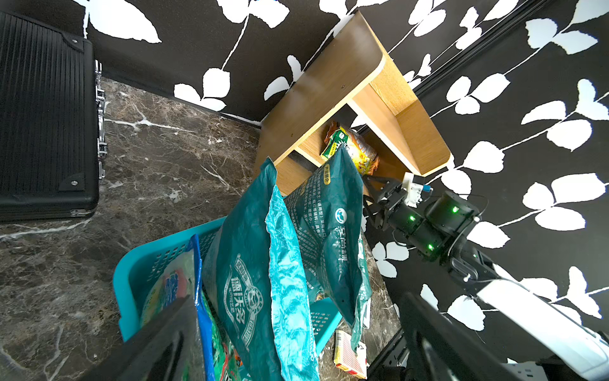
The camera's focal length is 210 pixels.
Q: depth of point <381, 341>
Roughly is fine.
A: Approximately 643 mm.
Q: depth of point <469, 164>
Roughly is fine.
A: Approximately 733 mm.
Q: depth of point <462, 244>
Roughly is fine.
A: Approximately 395 mm.
Q: depth of point <177, 65>
Roughly is fine.
A: Approximately 485 mm.
Q: depth of point <487, 300>
Roughly is fine.
A: Approximately 379 mm.
